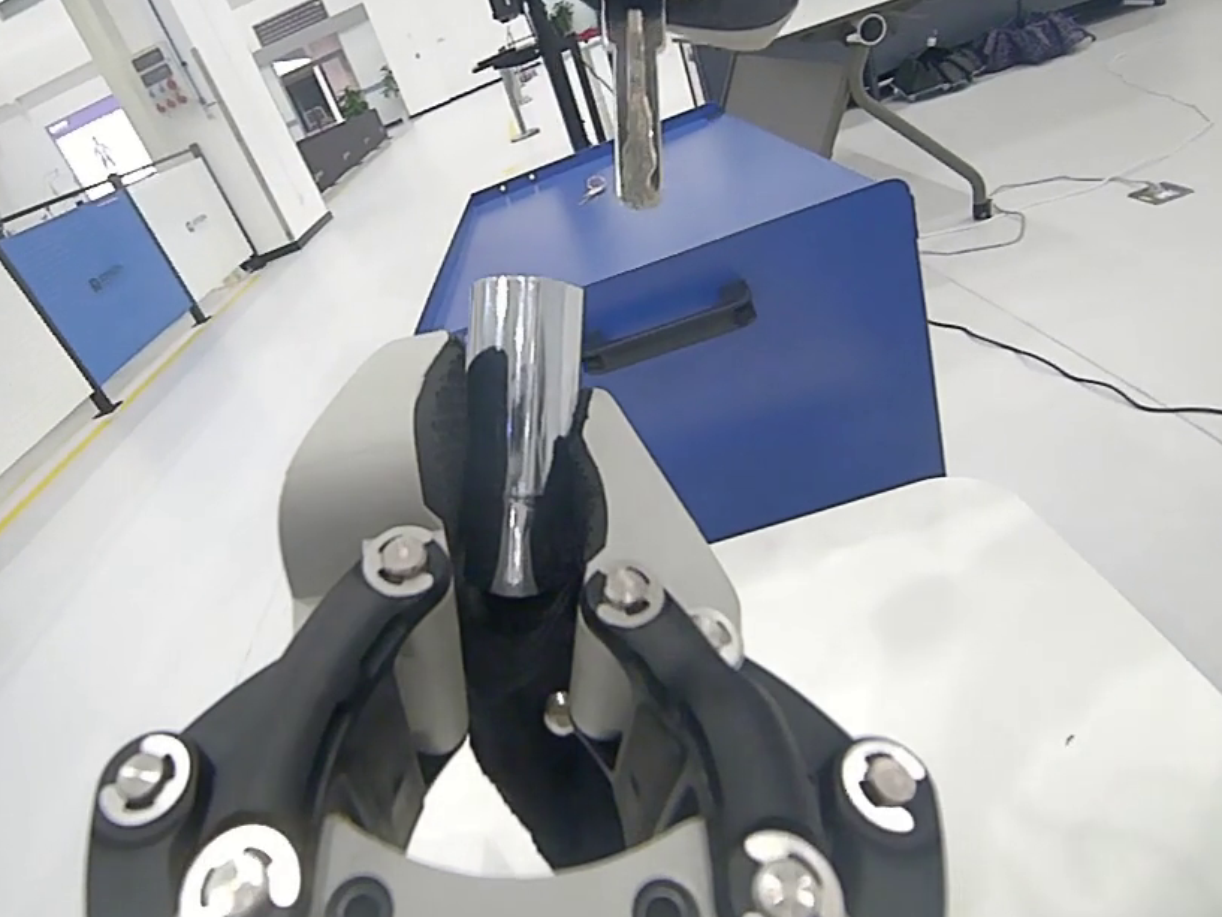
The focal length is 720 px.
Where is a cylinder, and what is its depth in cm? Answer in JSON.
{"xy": [527, 323], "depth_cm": 12.0}
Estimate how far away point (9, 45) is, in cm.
566.9
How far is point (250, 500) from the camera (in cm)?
243.0
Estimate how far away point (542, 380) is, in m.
0.117
